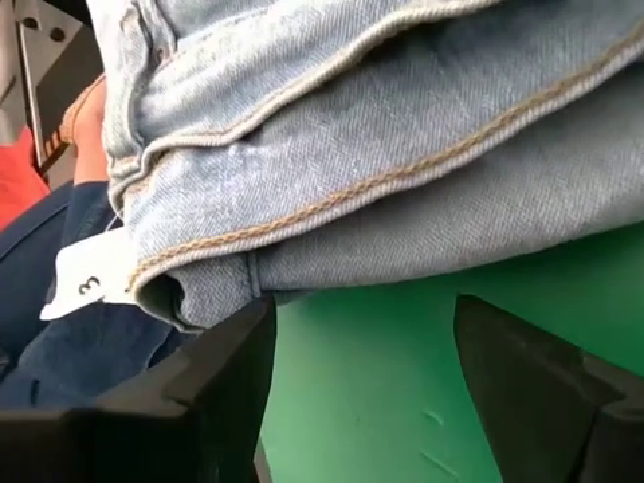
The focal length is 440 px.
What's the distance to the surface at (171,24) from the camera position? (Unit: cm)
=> 13.9 cm
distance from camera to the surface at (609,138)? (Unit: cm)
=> 8.9 cm
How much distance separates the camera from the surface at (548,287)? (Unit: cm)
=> 11.7 cm
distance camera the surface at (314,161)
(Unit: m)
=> 0.101 m
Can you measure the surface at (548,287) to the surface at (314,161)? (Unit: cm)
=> 7.2 cm
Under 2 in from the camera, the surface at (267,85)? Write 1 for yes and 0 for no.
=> 0
